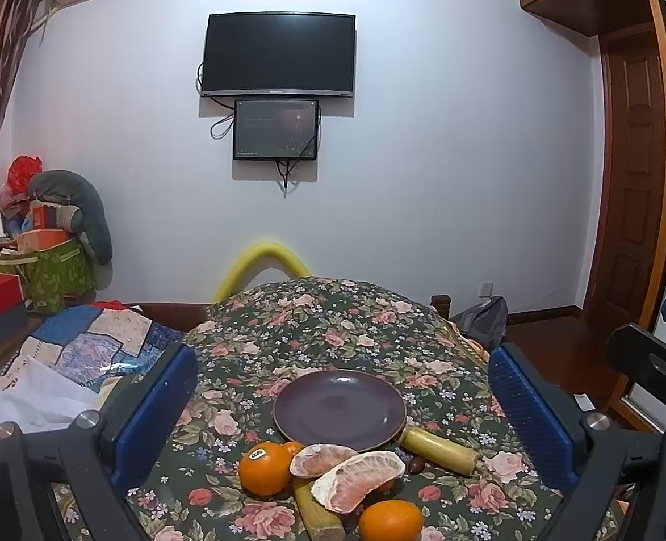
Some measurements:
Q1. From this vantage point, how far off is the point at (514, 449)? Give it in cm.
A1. 41

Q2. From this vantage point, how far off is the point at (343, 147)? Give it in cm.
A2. 163

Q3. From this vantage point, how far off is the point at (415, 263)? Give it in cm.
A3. 186

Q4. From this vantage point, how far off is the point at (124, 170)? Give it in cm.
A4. 151

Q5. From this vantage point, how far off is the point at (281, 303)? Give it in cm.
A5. 88

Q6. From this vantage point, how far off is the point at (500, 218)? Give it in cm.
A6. 184

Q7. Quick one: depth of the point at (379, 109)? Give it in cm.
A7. 159

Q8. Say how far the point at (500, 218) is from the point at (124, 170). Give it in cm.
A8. 209

